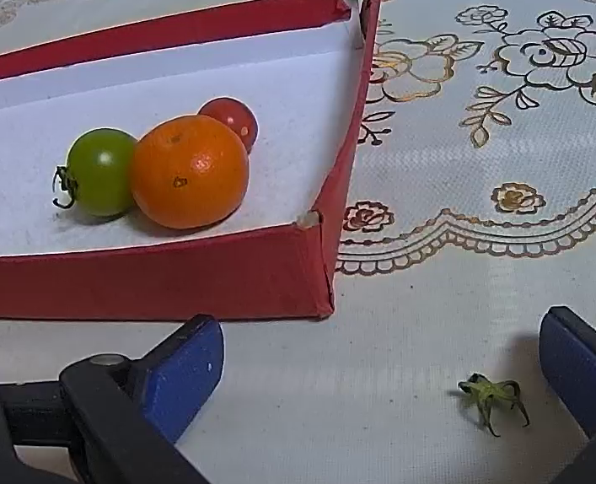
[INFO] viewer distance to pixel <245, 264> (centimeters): 17
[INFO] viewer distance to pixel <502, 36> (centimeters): 30
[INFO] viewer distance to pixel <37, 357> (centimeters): 20
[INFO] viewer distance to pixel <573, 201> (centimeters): 20
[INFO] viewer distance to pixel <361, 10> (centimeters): 31
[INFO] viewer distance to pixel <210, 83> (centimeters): 32
